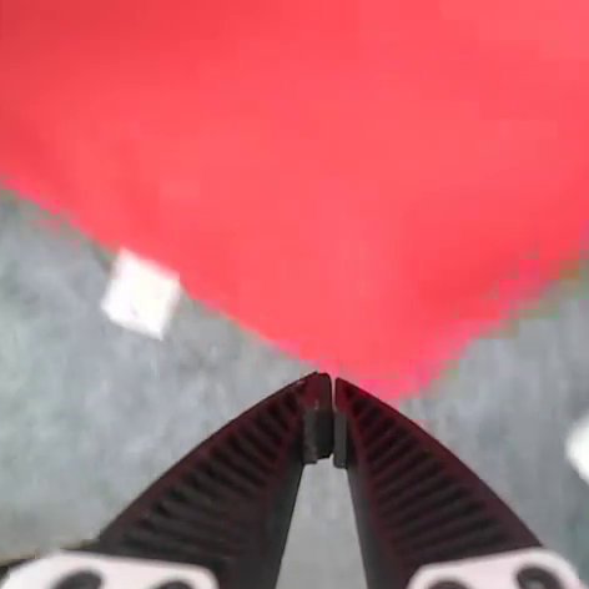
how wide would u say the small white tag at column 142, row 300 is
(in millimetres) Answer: 22mm
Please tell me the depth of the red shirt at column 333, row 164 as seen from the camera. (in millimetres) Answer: 165mm
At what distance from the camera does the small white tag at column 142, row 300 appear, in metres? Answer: 0.185m
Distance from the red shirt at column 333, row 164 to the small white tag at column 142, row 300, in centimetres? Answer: 7.7cm
